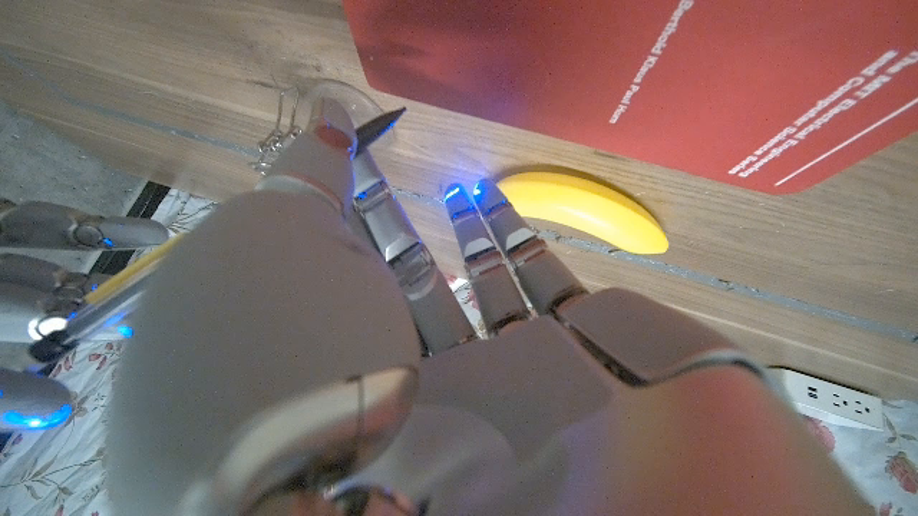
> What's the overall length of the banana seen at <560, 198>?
140 millimeters.
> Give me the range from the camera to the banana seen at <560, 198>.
250 millimeters.
